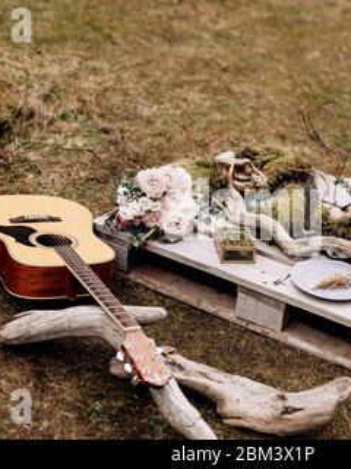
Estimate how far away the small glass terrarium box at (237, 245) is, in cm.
439.3
